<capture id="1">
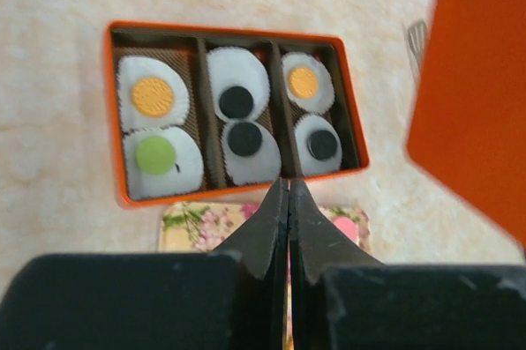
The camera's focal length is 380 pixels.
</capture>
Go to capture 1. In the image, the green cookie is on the left.
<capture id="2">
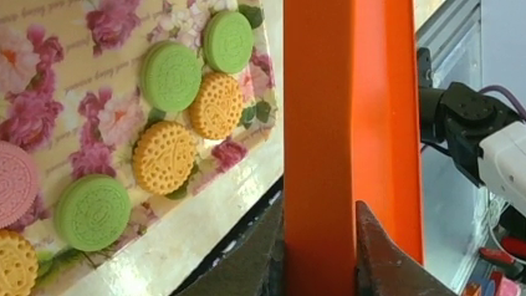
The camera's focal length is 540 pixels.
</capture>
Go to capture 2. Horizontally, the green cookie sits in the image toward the left.
